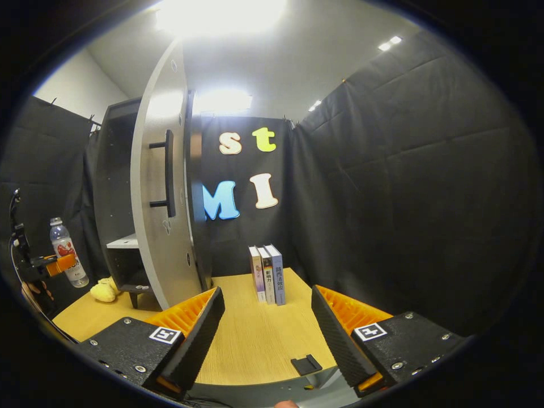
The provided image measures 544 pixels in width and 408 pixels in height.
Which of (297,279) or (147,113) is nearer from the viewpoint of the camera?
(147,113)

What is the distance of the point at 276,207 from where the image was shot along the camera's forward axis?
1.285 metres

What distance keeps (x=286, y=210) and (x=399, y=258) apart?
86.2 centimetres

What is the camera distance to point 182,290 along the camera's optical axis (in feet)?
0.965

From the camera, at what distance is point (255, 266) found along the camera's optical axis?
0.620m

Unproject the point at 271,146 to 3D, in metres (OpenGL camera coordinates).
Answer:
(-0.004, 0.537, -1.412)

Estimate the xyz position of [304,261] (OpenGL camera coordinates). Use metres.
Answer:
(0.220, -0.441, -1.152)

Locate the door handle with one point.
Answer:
[167, 173]

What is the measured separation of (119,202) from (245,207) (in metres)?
0.818

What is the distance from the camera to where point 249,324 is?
47.6cm

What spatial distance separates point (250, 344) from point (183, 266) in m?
0.340

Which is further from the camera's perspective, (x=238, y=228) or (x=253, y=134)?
(x=253, y=134)

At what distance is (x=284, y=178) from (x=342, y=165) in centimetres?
52.7

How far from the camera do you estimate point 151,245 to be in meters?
0.189

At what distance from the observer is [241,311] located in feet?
1.852

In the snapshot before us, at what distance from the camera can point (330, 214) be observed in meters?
1.054

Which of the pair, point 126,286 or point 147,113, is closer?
point 147,113

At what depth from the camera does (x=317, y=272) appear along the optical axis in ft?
3.460
